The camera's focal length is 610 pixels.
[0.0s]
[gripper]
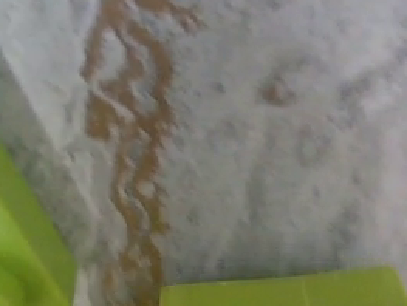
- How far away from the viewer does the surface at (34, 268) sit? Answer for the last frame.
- 71 mm.
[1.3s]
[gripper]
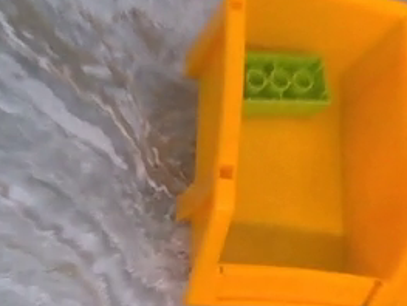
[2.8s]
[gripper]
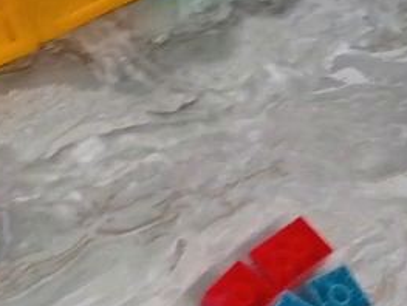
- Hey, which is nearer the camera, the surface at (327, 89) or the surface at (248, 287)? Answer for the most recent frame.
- The surface at (248, 287).
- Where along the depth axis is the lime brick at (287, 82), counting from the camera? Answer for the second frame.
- 373 mm.
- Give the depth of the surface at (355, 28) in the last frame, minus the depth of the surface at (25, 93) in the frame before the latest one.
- 216 mm.
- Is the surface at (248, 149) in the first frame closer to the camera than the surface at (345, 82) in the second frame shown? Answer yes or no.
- Yes.
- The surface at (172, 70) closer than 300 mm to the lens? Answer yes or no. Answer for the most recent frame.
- No.
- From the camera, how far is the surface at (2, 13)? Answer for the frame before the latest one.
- 358 mm.
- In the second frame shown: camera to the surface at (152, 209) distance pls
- 345 mm.
